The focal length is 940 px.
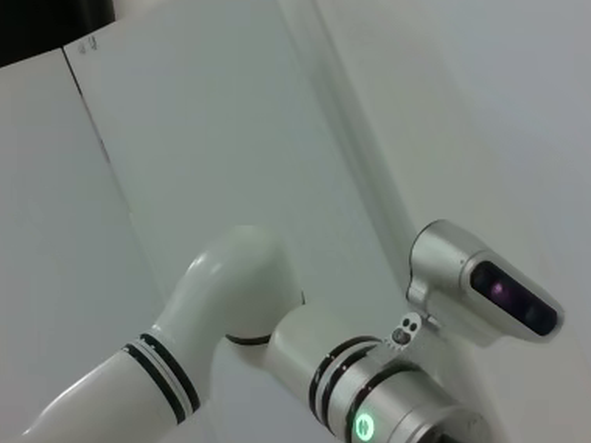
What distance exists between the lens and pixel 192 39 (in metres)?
1.498

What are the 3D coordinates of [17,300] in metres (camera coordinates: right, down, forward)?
(-0.419, 0.120, 1.420)

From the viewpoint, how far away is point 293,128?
4.813 ft

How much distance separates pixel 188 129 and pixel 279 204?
0.186 m

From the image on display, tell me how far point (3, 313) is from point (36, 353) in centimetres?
7.9

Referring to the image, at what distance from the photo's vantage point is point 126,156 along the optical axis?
1469mm

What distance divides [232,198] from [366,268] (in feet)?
0.765

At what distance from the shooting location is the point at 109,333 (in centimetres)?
141.8

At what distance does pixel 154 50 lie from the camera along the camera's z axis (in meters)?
1.496

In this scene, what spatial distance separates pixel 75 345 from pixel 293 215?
1.259ft

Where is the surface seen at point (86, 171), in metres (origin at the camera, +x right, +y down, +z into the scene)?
(-0.325, -0.077, 1.465)

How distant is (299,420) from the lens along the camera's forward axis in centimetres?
143.2

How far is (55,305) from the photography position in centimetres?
142.2

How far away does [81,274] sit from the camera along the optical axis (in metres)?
1.434

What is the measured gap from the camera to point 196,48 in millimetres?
1496

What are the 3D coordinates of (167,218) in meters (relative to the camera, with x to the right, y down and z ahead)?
(-0.198, -0.005, 1.451)

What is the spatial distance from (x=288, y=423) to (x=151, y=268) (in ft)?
1.041

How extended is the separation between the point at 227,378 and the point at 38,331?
0.294 metres
